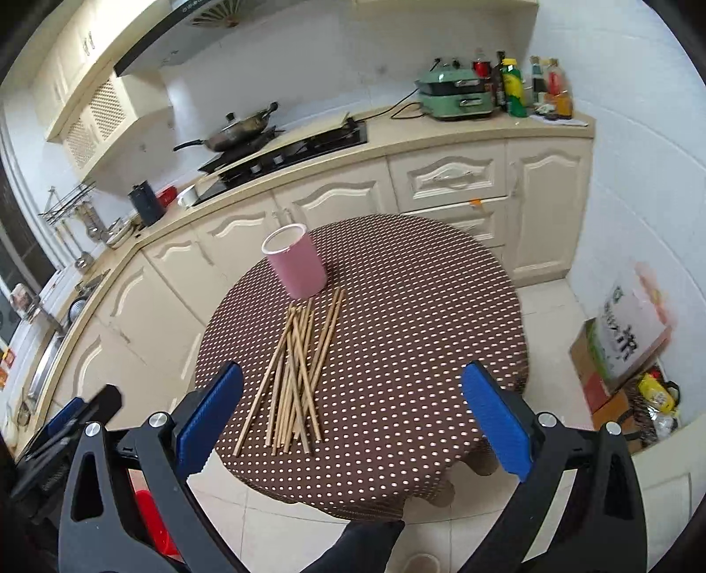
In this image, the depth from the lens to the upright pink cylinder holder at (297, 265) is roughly 42 cm.
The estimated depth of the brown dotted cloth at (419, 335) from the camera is 35 cm.
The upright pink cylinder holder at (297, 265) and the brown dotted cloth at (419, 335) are 22 cm apart.
